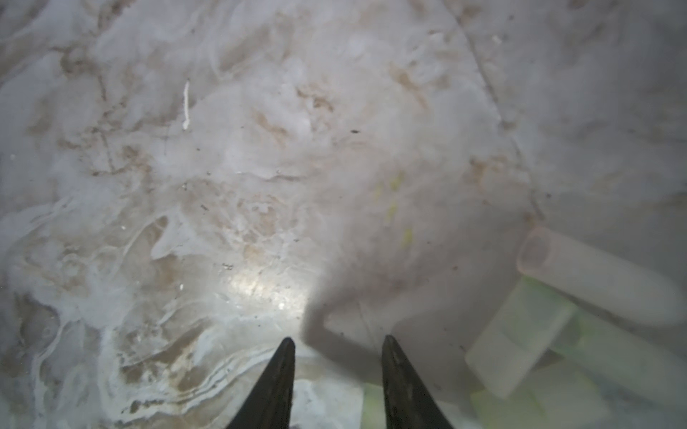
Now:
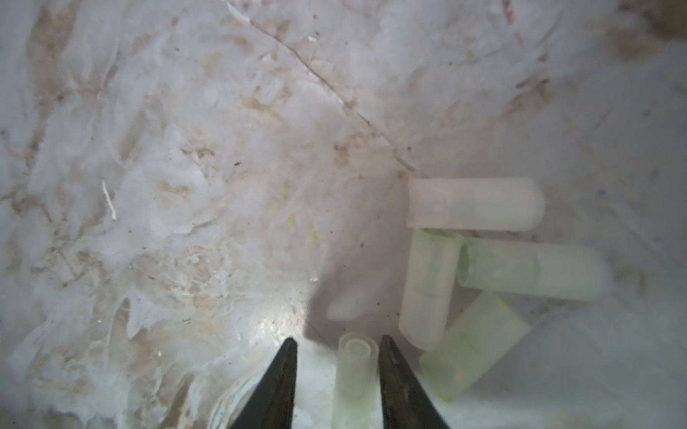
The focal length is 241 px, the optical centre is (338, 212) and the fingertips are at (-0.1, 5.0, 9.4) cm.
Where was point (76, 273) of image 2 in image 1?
[115, 167]
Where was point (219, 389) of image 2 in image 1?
[235, 346]
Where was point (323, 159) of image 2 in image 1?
[453, 167]
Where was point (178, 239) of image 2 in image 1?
[253, 181]
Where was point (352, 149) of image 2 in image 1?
[489, 171]
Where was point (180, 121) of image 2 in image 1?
[308, 58]
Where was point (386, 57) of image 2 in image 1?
[567, 95]
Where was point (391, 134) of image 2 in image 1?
[536, 174]
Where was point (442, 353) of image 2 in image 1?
[504, 402]
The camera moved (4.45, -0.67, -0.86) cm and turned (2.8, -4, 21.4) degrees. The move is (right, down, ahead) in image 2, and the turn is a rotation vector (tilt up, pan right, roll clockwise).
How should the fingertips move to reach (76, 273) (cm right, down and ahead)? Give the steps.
Same point in image 1: (115, 167)
Lens distortion: small
With the camera's turn undone = (115, 167) rotated by (-2.8, 4, -21.4) degrees = (145, 257)
Disparity in x = 145 − 76 = 69 px
Pixels from centre = 145 − 338 = -193 px
Depth = (focal length × move right − pixels from centre × move ahead) / disparity = (241 × 4.45 − (-193) × (-0.86)) / 69 = (1072.45 − 165.98) / 69 = 906.47 / 69 = 13.1 cm
Right of the camera ≈ -14.2 cm
Down from the camera ≈ 3.1 cm
From the fingertips = (right, down, depth) − fingertips = (-14.2, 3.1, 13.1) − (-0.1, 5.0, 9.4) = (-14.1, -1.9, 3.7) cm
Between the fingers? no
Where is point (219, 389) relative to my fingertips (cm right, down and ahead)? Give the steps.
Same point in image 1: (235, 346)
Lens distortion: small
With the camera's turn undone = (235, 346) rotated by (-2.8, 4, -21.4) degrees = (309, 385)
Disparity in x = 309 − 219 = 90 px
Pixels from centre = 309 − 338 = -29 px
Depth = (focal length × move right − pixels from centre × move ahead) / disparity = (241 × 4.45 − (-29) × (-0.86)) / 90 = (1072.45 − 24.94) / 90 = 1047.51 / 90 = 11.6 cm
Right of the camera ≈ -5.8 cm
Down from the camera ≈ 8.0 cm
From the fingertips = (right, down, depth) − fingertips = (-5.8, 8.0, 11.6) − (-0.1, 5.0, 9.4) = (-5.7, 3.0, 2.2) cm
Between the fingers? no
